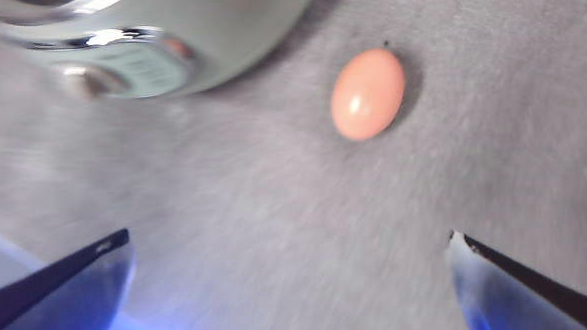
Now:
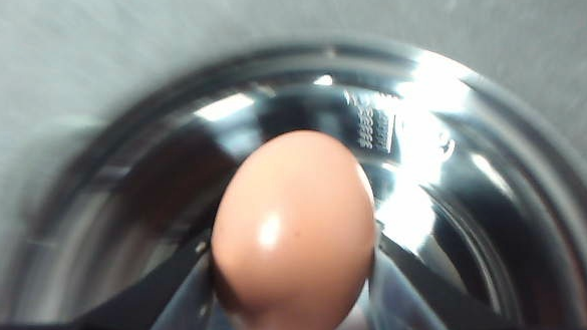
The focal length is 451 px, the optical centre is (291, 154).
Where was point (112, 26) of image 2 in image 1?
out of view
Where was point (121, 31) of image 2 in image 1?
out of view
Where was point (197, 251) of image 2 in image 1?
on the gripper
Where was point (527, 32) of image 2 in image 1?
out of view
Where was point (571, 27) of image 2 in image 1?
out of view
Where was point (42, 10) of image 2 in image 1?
out of view
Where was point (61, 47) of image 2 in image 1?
out of view
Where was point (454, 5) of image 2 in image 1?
out of view
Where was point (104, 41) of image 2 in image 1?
out of view
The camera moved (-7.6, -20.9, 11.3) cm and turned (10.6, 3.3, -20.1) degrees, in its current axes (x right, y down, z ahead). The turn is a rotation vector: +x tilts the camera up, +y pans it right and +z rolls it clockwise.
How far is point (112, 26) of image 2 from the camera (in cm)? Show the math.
In image 1: out of view, so can't triangulate
Estimated depth ≈ 42.7 cm
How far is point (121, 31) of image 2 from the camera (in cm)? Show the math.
In image 1: out of view, so can't triangulate
Estimated depth ≈ 42.2 cm
